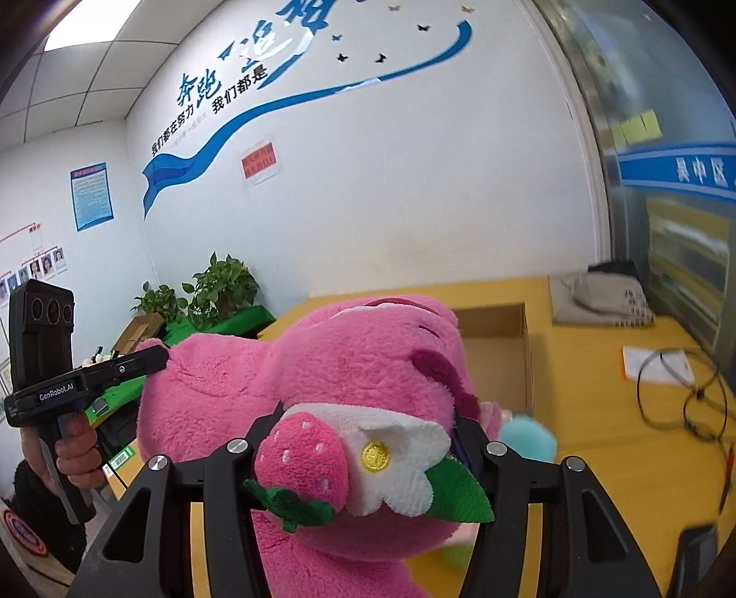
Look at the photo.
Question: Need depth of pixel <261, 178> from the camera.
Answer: approximately 123 cm

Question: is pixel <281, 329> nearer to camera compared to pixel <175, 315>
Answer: yes

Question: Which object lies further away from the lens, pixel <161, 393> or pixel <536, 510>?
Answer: pixel <536, 510>

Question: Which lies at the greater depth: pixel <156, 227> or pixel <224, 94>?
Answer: pixel <156, 227>

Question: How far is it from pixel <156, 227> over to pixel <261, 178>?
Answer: approximately 129 cm

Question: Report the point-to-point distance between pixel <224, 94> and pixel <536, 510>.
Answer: approximately 199 cm

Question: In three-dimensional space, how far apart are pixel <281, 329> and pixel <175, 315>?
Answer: approximately 143 cm

